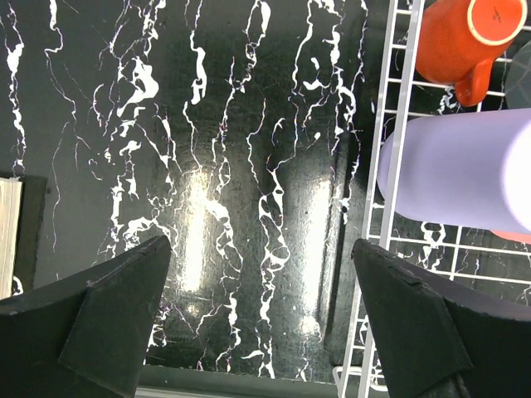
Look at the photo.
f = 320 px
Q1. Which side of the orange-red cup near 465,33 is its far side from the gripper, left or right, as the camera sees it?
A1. right

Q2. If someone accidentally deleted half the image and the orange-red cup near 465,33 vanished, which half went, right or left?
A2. right

